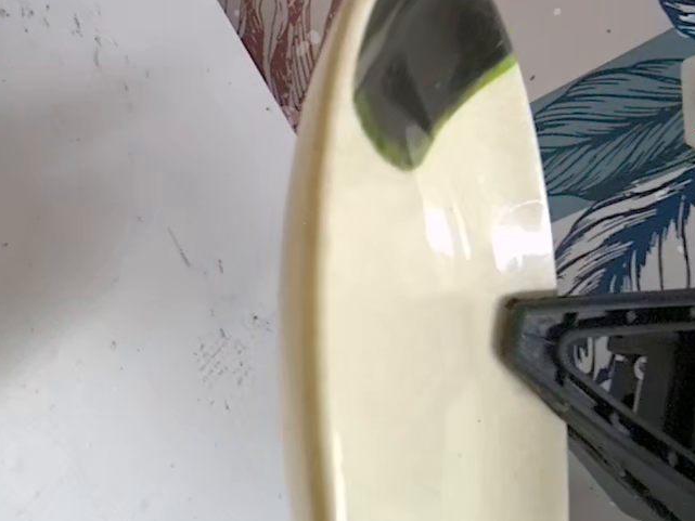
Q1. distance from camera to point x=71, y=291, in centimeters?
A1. 29.5 cm

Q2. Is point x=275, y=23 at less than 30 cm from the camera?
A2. no

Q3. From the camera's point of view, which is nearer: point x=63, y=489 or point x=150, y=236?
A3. point x=63, y=489

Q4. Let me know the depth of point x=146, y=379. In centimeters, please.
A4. 31.7 cm

